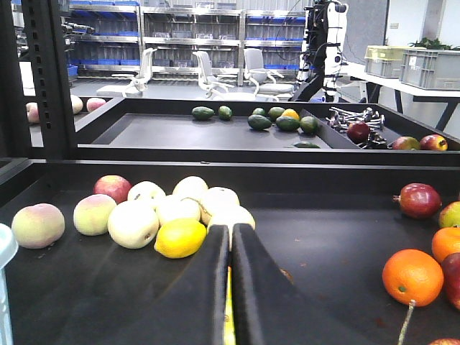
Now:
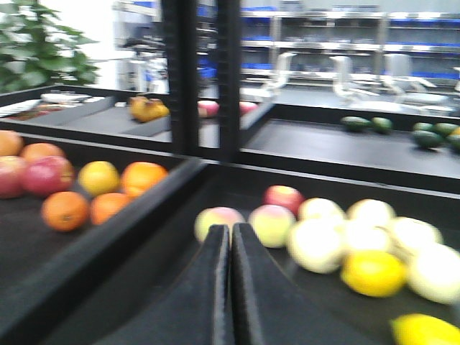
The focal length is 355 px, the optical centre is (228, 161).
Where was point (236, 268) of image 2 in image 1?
on the gripper
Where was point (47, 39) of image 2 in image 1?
out of view
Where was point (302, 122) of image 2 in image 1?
[155, 115]
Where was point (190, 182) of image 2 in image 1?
[9, 184]
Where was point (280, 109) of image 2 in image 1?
[131, 103]
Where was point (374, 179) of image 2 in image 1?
[199, 159]
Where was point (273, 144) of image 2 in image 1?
[119, 137]
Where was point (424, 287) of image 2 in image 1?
hidden
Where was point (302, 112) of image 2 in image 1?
[153, 105]
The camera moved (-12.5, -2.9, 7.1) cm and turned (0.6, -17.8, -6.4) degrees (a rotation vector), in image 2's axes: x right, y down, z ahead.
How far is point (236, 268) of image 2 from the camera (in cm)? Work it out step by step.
Match in image 1: it moves with the camera, so can't triangulate
Depth by eye ≈ 10.0 cm
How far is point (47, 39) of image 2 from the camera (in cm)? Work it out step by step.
Match in image 1: out of view, so can't triangulate
Depth by eye ≈ 269.5 cm
